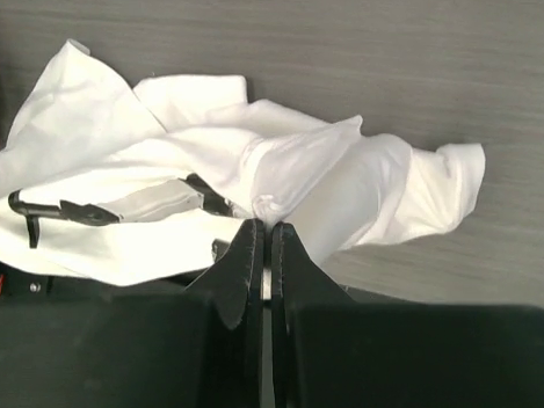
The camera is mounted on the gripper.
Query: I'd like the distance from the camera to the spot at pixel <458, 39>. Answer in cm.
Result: About 39.0 cm from the camera.
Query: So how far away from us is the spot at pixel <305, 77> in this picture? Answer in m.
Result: 0.432 m or so.
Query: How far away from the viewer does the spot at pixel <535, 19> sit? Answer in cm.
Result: Looks like 37.1 cm.
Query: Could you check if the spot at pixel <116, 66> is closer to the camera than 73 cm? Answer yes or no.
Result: Yes.
